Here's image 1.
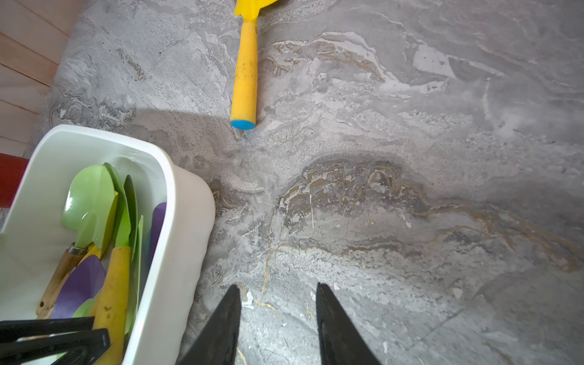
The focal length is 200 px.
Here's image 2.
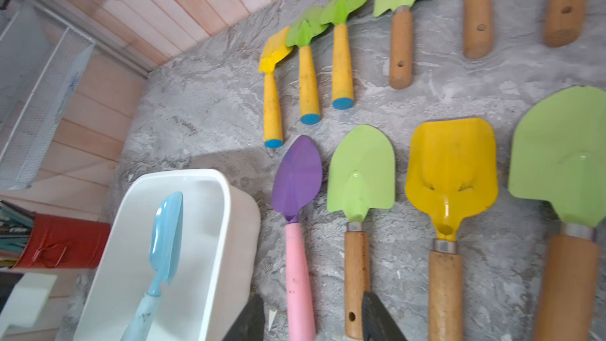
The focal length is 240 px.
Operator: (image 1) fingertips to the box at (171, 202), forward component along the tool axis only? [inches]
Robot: 2.3 in
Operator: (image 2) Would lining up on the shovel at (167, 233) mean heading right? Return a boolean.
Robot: false
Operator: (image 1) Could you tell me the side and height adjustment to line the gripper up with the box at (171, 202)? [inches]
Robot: 3.0 in left, 0.5 in up
